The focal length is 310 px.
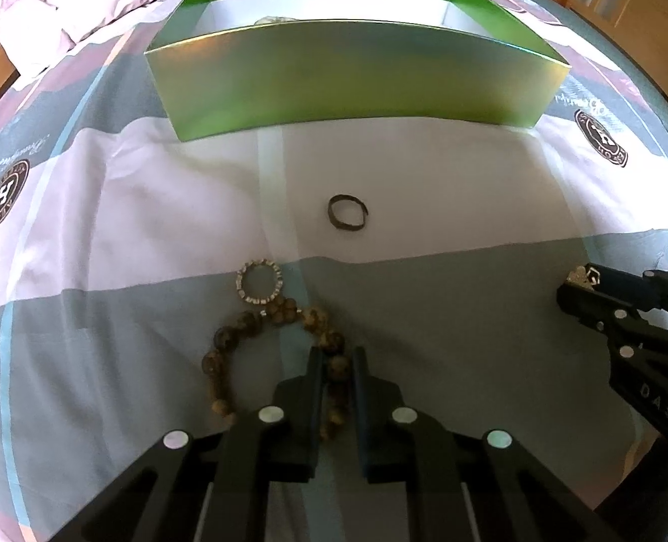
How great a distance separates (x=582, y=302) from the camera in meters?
0.122

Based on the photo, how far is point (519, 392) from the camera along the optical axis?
0.122 metres

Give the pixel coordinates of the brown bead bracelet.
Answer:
(234, 340)

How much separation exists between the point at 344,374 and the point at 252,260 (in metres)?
0.066

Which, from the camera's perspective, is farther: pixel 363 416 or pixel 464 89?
pixel 464 89

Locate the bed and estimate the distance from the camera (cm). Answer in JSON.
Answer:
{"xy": [435, 310], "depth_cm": 13.7}

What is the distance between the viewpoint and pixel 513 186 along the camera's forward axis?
6.74 inches

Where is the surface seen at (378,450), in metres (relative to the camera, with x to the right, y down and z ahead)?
(0.011, 0.046, 0.069)

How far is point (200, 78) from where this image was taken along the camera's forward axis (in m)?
0.131

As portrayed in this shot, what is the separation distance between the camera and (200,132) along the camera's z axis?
16.7 centimetres

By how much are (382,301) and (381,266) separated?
1.7cm

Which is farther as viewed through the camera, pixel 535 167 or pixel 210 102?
pixel 535 167

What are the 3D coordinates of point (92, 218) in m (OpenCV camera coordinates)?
(-0.148, -0.033, 0.145)

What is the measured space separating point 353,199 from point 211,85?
10.3 centimetres

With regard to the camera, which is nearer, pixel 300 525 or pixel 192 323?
pixel 300 525

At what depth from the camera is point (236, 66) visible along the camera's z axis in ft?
0.429

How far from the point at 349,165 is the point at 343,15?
0.236 metres

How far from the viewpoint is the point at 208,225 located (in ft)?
0.483

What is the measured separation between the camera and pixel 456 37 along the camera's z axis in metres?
0.126
